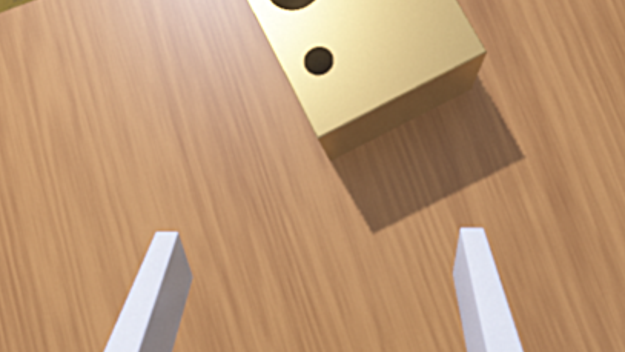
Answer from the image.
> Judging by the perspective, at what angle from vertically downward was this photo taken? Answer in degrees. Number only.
14
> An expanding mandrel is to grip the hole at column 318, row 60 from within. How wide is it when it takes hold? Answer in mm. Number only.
11
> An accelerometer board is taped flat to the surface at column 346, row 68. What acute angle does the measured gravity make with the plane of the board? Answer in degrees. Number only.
90
